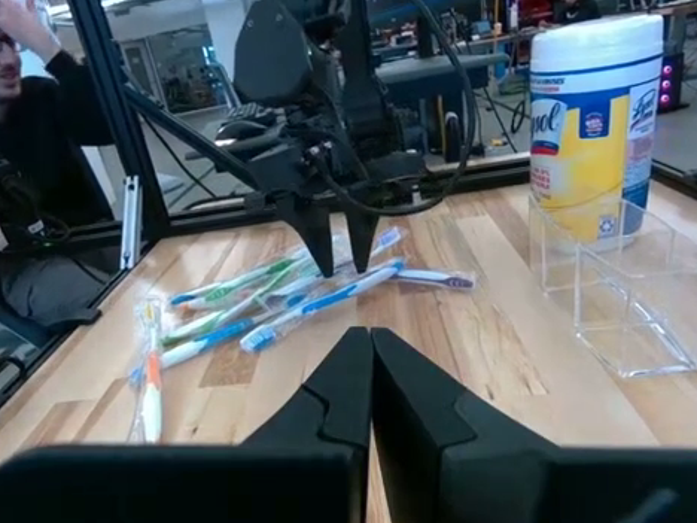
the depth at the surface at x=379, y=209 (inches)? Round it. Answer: 17 in
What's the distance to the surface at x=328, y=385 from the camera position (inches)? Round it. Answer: 3 in
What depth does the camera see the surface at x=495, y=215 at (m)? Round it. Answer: 0.64 m
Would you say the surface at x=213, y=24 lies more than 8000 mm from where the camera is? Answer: no
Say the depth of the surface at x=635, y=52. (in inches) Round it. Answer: 17 in
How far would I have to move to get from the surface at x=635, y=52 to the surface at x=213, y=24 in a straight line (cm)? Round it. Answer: 465 cm
